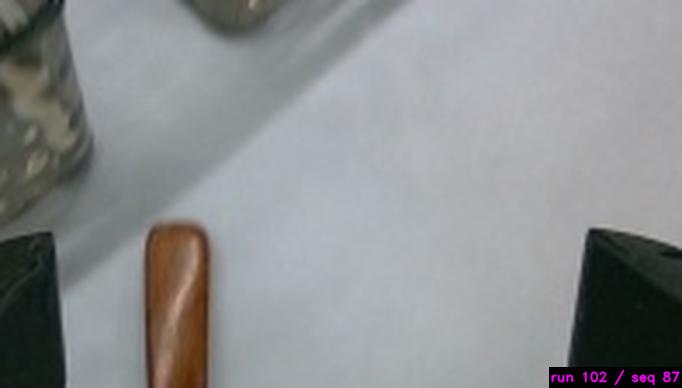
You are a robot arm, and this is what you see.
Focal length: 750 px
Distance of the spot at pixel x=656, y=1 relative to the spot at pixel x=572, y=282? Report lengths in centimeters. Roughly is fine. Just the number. 9
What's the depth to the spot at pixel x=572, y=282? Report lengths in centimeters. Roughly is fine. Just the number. 21
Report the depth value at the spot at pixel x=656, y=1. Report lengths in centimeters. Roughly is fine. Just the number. 24
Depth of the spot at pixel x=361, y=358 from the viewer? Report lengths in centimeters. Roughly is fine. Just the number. 19
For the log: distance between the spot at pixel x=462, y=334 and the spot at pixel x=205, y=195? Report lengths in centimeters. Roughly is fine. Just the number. 8
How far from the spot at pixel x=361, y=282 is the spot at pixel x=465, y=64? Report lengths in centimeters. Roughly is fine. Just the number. 7
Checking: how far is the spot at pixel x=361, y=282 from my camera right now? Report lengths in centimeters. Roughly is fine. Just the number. 20
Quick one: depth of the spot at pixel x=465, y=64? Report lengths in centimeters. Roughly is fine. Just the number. 22
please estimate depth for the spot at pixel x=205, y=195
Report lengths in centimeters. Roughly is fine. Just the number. 20
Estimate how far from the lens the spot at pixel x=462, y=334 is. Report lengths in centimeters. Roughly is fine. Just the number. 20
